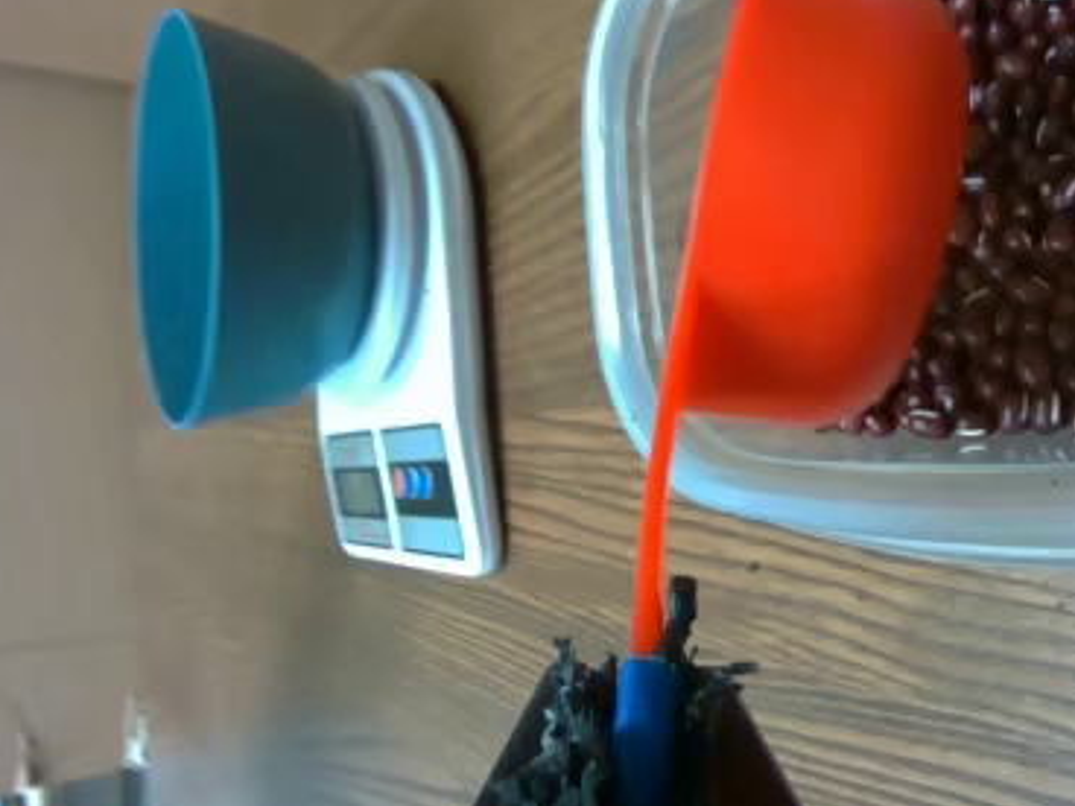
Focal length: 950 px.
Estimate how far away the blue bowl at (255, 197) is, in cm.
35.7
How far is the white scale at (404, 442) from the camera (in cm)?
40.4
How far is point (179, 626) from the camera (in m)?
0.872
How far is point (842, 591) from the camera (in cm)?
24.2
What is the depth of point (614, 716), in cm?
7.7
